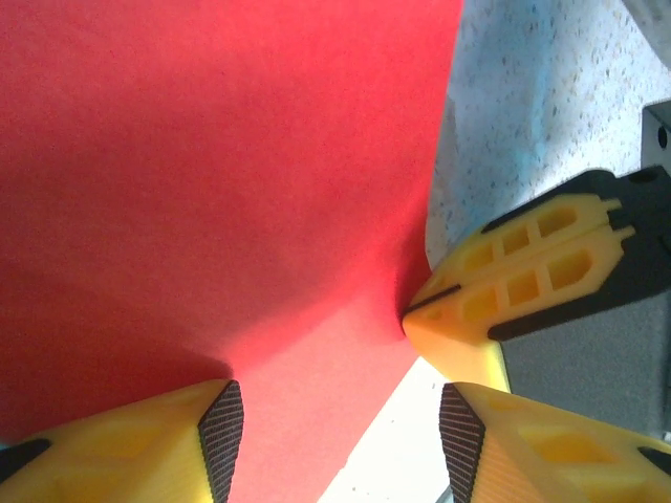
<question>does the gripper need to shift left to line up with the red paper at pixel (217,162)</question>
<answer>yes</answer>
